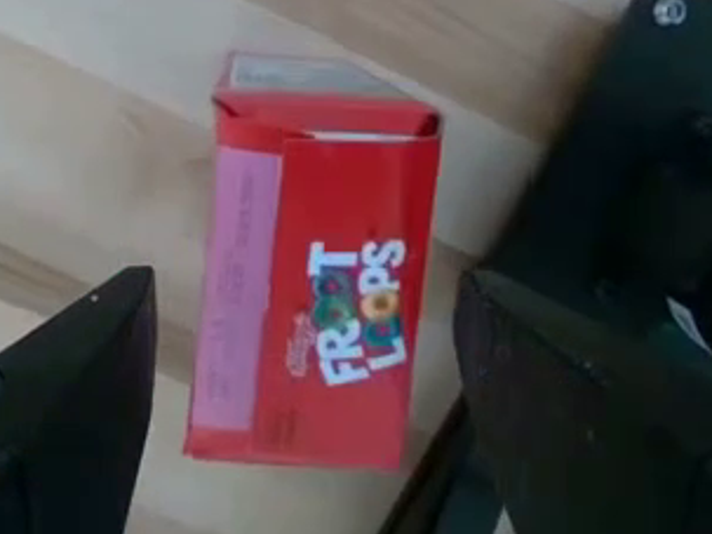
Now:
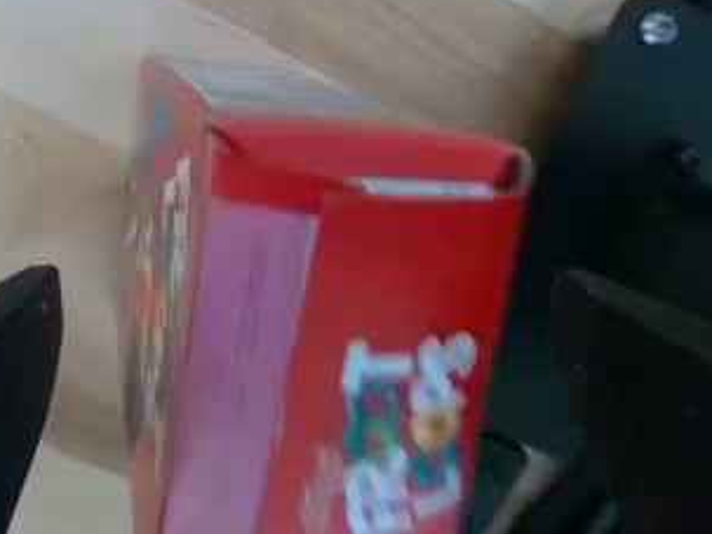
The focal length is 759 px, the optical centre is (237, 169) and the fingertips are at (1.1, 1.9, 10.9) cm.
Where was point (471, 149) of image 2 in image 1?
[400, 108]
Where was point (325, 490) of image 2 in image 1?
[302, 345]
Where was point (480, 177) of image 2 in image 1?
[404, 127]
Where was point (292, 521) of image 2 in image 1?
[281, 366]
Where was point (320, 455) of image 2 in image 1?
[297, 320]
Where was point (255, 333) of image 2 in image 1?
[247, 236]
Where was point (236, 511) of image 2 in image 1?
[242, 360]
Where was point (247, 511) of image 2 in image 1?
[250, 360]
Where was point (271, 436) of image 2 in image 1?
[262, 307]
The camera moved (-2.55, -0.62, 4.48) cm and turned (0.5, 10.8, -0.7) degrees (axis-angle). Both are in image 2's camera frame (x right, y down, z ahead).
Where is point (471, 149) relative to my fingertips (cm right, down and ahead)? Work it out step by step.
In image 1: (400, 108)
Lens distortion: small
With the camera's turn undone = (400, 108) rotated by (-0.5, -10.8, 0.7) degrees = (255, 117)
Shift in x = 255 - 471 = -216 px
Pixels from centre = 255 - 237 = 18 px
Depth = (focal length × move right - pixels from centre × move ahead) / shift = (759 × (-2.55) - 18 × 4.48) / (-216) = (-1935.45 - 80.64) / (-216) = -2016.09 / (-216) = 9.3 cm
Right of the camera = (x - centre x) × depth / focal length = (471 - 237) × 9.3 / 759 = 2.9 cm
Down from the camera = (y - centre y) × depth / focal length = (149 - 169) × 9.3 / 759 = -0.2 cm
From the fingertips = (right, down, depth) - fingertips = (2.9, -0.2, 9.3) - (1.1, 1.9, 10.9) = (1.8, -2.1, -1.6) cm
Between the fingers? no
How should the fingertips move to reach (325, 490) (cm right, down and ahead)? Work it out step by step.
In image 1: (302, 345)
Lens distortion: small
With the camera's turn undone = (302, 345) rotated by (-0.5, -10.8, 0.7) degrees = (156, 352)
Shift in x = 156 - 325 = -169 px
Pixels from centre = 156 - 237 = -81 px
Depth = (focal length × move right - pixels from centre × move ahead) / shift = (759 × (-2.55) - (-81) × 4.48) / (-169) = (-1935.45 - (-362.88)) / (-169) = -1572.57 / (-169) = 9.3 cm
Right of the camera = (x - centre x) × depth / focal length = (325 - 237) × 9.3 / 759 = 1.1 cm
Down from the camera = (y - centre y) × depth / focal length = (490 - 169) × 9.3 / 759 = 3.9 cm
From the fingertips = (right, down, depth) - fingertips = (1.1, 3.9, 9.3) - (1.1, 1.9, 10.9) = (0.0, 2.0, -1.6) cm
Between the fingers? maybe
